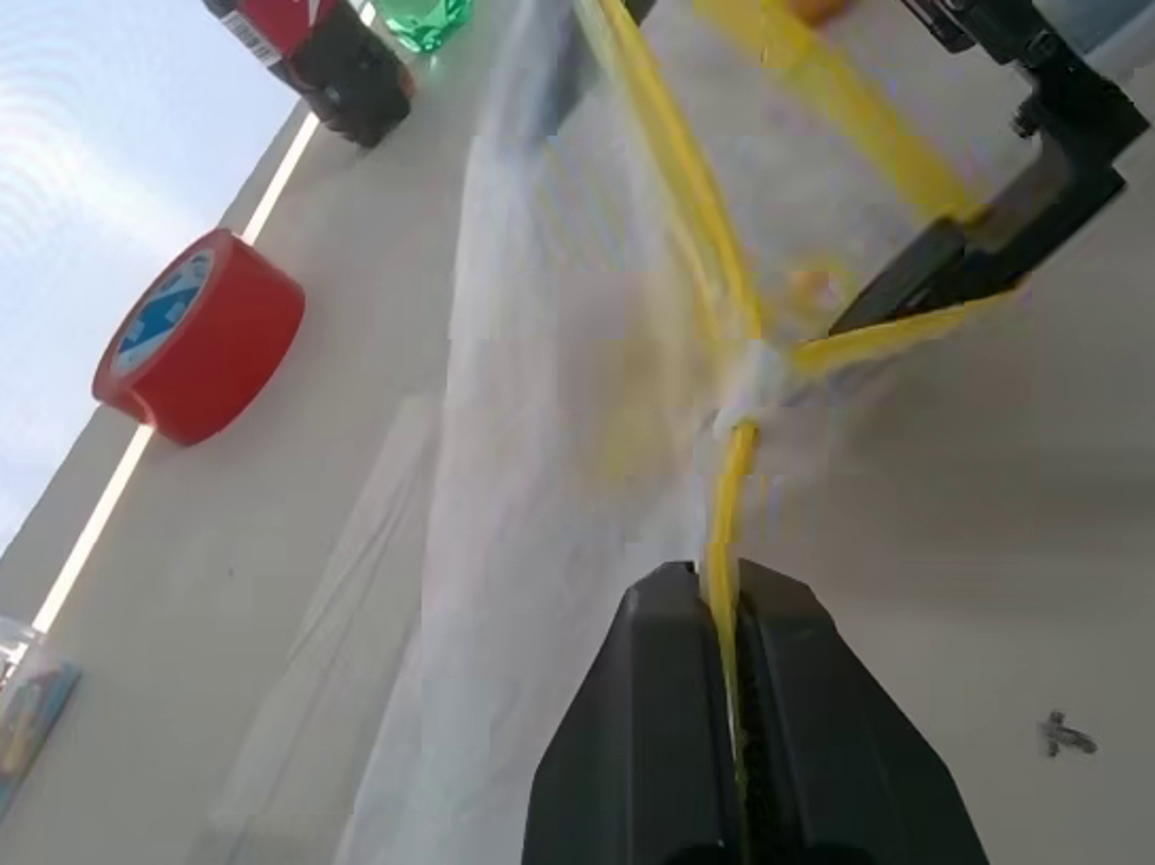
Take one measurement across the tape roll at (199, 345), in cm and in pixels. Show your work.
Real size ≈ 10.1 cm
Opposite edges: (142, 421), (264, 259)
Size in pixels = √((264 - 142)² + (421 - 259)²) = 203 px
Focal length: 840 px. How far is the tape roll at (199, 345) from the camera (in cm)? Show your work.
Depth = focal length × real size / size in pixels = 840 × 10.1 / 203 = 41.8 cm
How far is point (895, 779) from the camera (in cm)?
6.3
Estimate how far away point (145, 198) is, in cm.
74.3
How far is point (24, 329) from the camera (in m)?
0.683
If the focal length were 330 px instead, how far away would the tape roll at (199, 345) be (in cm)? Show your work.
Depth = focal length × real size / size in pixels = 330 × 10.1 / 203 = 16.4 cm
